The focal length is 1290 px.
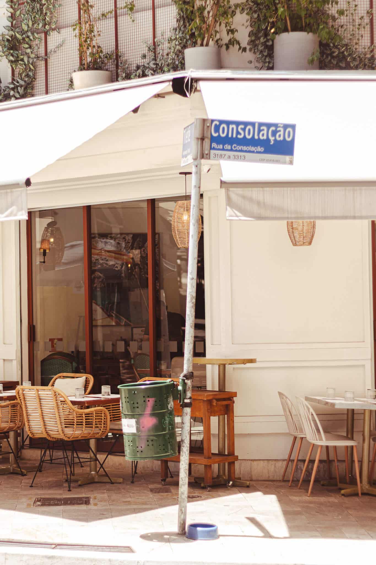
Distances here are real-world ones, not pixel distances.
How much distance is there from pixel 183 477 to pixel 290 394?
17.0 ft

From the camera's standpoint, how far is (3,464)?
50.5ft

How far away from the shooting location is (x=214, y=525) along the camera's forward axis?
925 cm

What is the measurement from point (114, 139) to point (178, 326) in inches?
92.2

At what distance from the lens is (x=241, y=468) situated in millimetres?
13828

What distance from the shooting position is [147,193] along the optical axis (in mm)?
15477

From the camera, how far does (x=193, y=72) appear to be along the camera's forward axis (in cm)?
1216

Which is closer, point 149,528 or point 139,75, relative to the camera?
point 149,528

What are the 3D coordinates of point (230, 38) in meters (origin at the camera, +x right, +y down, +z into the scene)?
(0.46, -2.66, 14.09)

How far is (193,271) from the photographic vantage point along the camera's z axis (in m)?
8.96

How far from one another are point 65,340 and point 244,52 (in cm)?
459

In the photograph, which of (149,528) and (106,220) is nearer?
(149,528)

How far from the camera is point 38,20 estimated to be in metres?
16.3

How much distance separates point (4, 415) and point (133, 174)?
10.5 ft

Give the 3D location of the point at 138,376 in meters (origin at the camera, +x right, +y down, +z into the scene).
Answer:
(-0.59, 1.13, 15.60)

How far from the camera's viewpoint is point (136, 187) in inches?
615

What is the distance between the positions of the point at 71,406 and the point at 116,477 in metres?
1.72

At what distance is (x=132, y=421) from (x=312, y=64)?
594cm

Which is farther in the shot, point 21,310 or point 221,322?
point 21,310

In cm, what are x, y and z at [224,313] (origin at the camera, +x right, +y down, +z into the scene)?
(40, 34, 1415)

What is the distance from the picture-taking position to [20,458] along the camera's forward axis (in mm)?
16328

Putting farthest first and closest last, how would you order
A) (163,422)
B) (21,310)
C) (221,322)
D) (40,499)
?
(21,310) > (221,322) > (40,499) > (163,422)

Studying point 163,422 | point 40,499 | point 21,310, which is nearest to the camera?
point 163,422
